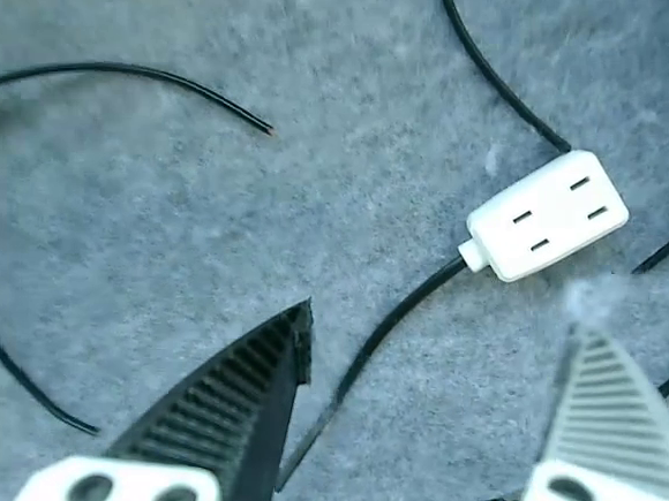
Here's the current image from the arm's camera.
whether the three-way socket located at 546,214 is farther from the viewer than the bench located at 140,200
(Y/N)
N
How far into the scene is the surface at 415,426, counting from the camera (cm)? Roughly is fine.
23 centimeters
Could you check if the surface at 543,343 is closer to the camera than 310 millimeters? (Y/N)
Y
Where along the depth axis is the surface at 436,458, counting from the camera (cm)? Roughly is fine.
23 centimeters
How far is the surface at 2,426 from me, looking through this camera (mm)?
272 millimeters
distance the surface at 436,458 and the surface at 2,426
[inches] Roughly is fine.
9 inches
